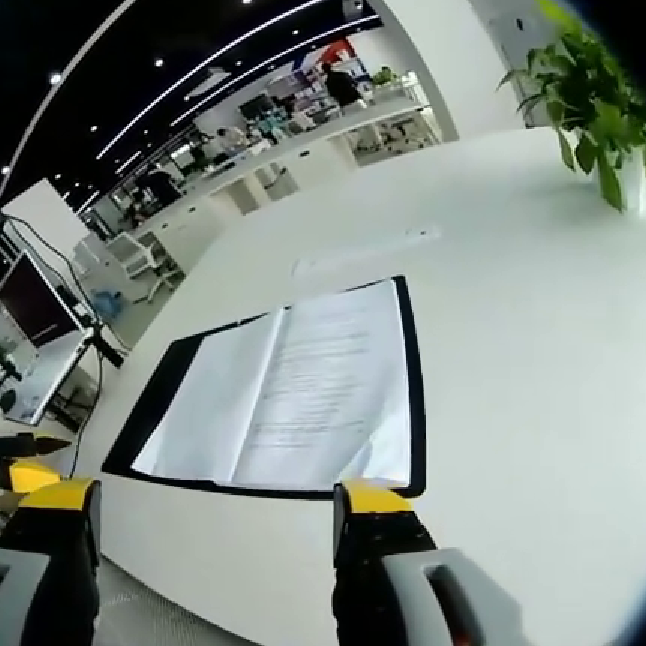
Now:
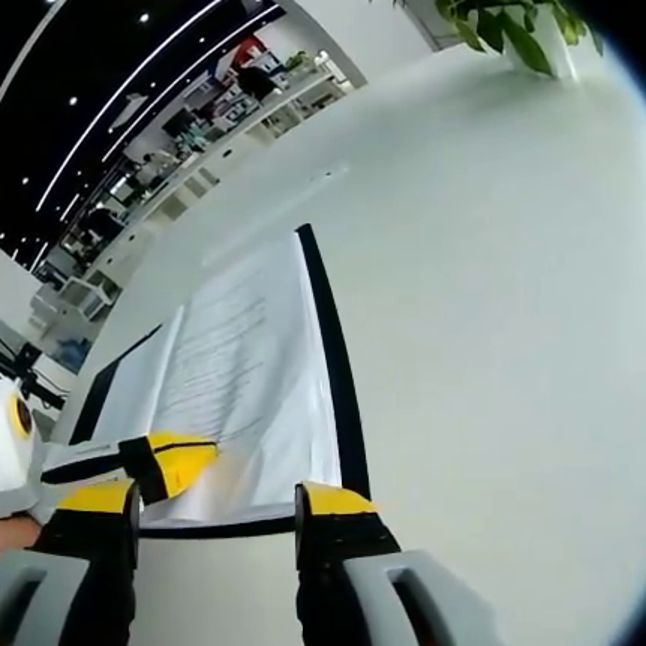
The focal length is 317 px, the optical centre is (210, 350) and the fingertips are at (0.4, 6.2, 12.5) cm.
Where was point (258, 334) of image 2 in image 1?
[360, 360]
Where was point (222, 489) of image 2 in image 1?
[331, 465]
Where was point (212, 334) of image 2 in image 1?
[317, 344]
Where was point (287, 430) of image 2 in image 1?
[384, 434]
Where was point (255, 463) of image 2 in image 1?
[364, 452]
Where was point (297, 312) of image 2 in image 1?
[396, 351]
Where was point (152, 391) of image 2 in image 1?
[255, 377]
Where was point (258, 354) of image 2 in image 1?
[360, 376]
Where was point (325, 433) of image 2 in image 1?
[410, 443]
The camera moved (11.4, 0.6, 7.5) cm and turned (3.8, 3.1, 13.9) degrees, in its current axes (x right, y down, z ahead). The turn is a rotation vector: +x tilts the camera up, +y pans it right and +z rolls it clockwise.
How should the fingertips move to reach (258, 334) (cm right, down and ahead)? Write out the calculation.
In image 1: (360, 360)
Lens distortion: too large to triangulate
Depth ≈ 27.2 cm
Right of the camera = (x − centre x) × depth ÷ focal length = (258 − 210) × 27.2 ÷ 317 = 4.1 cm
Down from the camera = (y − centre y) × depth ÷ focal length = (334 − 350) × 27.2 ÷ 317 = -1.4 cm
From the fingertips = (right, down, depth) − fingertips = (4.1, -1.4, 27.2) − (0.4, 6.2, 12.5) = (3.7, -7.6, 14.7) cm
Between the fingers? no
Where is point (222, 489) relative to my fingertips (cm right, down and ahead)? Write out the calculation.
In image 1: (331, 465)
Lens distortion: too large to triangulate
Depth ≈ 19.3 cm
Right of the camera ≈ 0.8 cm
Down from the camera ≈ 9.1 cm
From the fingertips = (right, down, depth) − fingertips = (0.8, 9.1, 19.3) − (0.4, 6.2, 12.5) = (0.4, 2.9, 6.8) cm
Between the fingers? no
